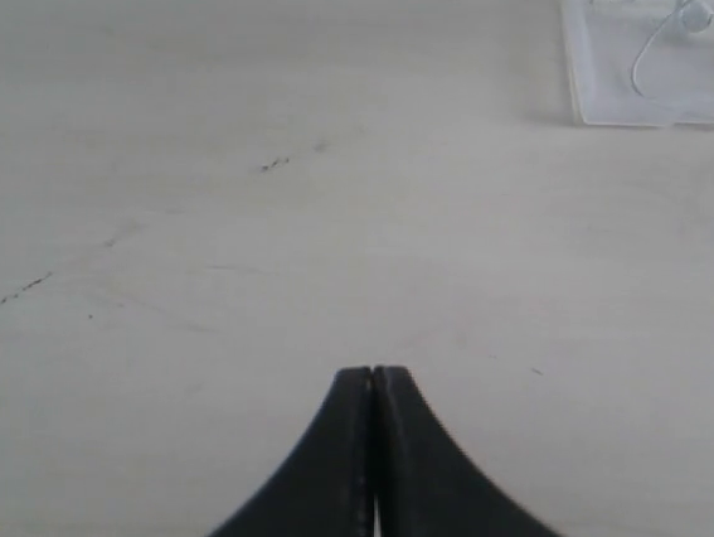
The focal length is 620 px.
Who is nearer to the camera, pixel (116, 526) or pixel (35, 3)?

pixel (116, 526)

Is pixel (255, 198) further back in the scene than pixel (227, 375)? Return a boolean.

true

Pixel (208, 165) to pixel (227, 375), how far? (Unit: mm) No need to be exact.

approx. 104 millimetres

At what distance from the camera does pixel (515, 358) appear? (Unit: mm) No need to be exact.

approx. 248 millimetres

How far off is pixel (427, 518) from whoever took this picture? (Unit: mm) No need to be exact.

approx. 70 millimetres

How much distance lies between pixel (35, 3) and pixel (255, 198), point to point? (Unit: mm) No need to be exact.

approx. 187 millimetres

